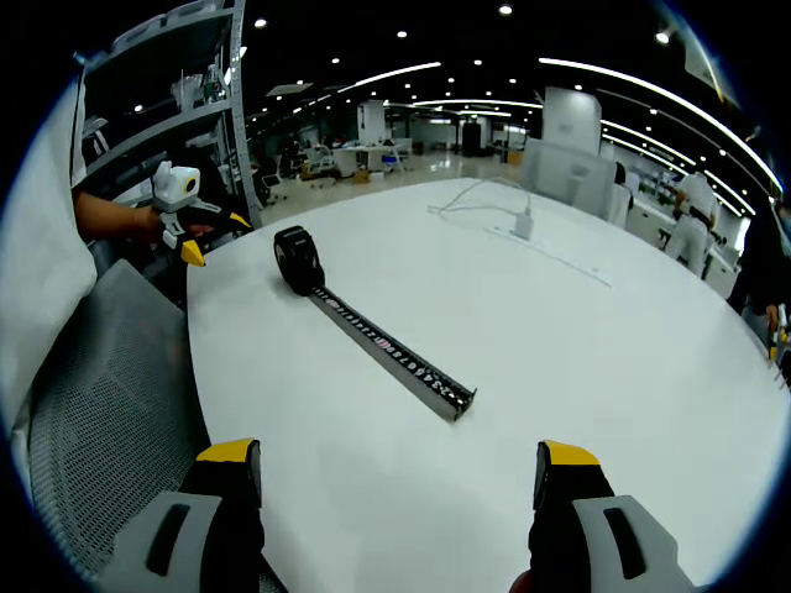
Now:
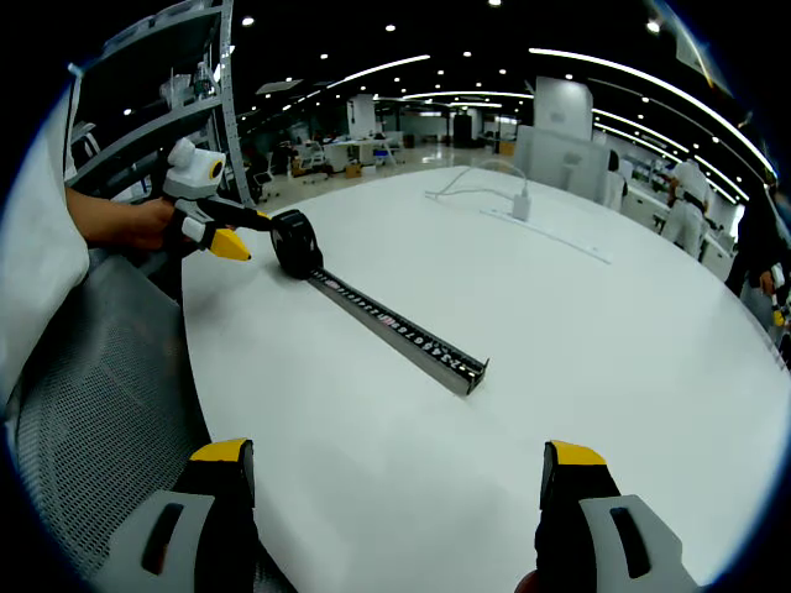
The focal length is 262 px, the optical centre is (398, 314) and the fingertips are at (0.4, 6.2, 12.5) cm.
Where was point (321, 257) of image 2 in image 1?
[323, 275]
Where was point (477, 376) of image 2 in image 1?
[465, 404]
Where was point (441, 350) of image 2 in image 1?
[433, 376]
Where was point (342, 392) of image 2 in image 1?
[337, 411]
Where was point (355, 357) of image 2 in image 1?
[350, 378]
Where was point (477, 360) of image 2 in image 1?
[465, 388]
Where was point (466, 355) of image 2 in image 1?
[456, 382]
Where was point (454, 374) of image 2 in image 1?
[443, 401]
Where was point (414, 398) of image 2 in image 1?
[405, 421]
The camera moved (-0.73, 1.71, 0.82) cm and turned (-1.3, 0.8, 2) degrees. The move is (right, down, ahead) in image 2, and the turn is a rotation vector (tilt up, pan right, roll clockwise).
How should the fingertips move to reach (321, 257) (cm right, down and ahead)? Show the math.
In image 1: (323, 275)
Lens distortion: too large to triangulate
Estimated depth ≈ 32.8 cm
Right of the camera ≈ -10.1 cm
Down from the camera ≈ -7.5 cm
From the fingertips = (right, down, depth) − fingertips = (-10.1, -7.5, 32.8) − (0.4, 6.2, 12.5) = (-10.5, -13.7, 20.3) cm
Would the fingertips close on that exact spot? no
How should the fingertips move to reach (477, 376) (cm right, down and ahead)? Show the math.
In image 1: (465, 404)
Lens distortion: too large to triangulate
Estimated depth ≈ 18.8 cm
Right of the camera ≈ 5.9 cm
Down from the camera ≈ 4.7 cm
From the fingertips = (right, down, depth) − fingertips = (5.9, 4.7, 18.8) − (0.4, 6.2, 12.5) = (5.5, -1.5, 6.3) cm
Would the fingertips close on that exact spot? no
